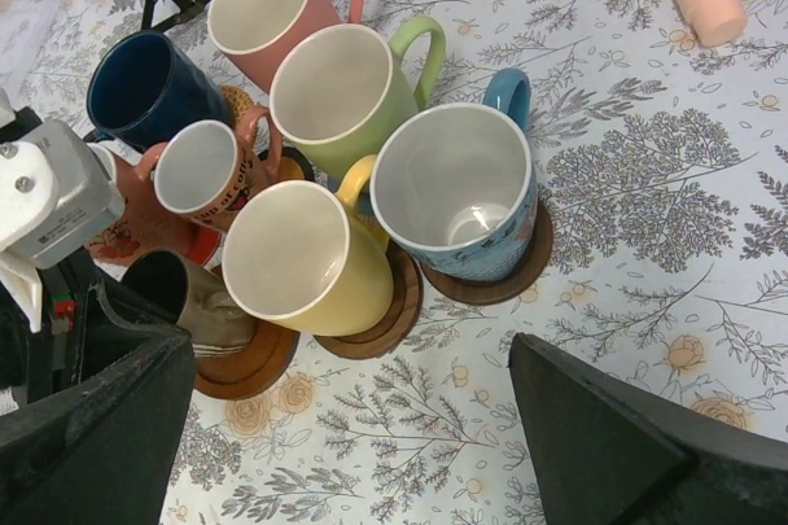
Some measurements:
<question>Looking at the image, does the brown wooden coaster at column 480, row 293 sit to the right of the end effector?</question>
<answer>yes</answer>
<question>How far is the yellow cup from where the fingertips are? Report lengths in metres. Round it. Tell me briefly.</question>
<answer>About 0.24 meters from the yellow cup.</answer>
